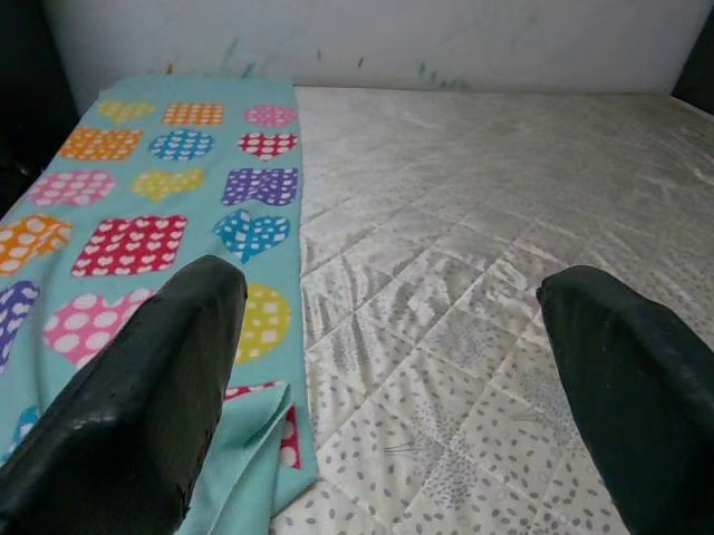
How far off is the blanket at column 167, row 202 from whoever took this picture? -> About 76.1 cm.
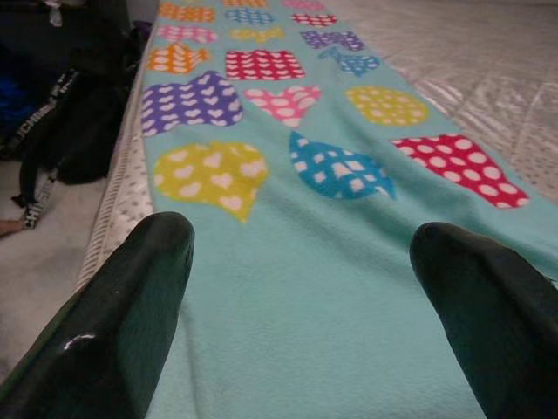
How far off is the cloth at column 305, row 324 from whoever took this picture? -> About 24.5 cm.
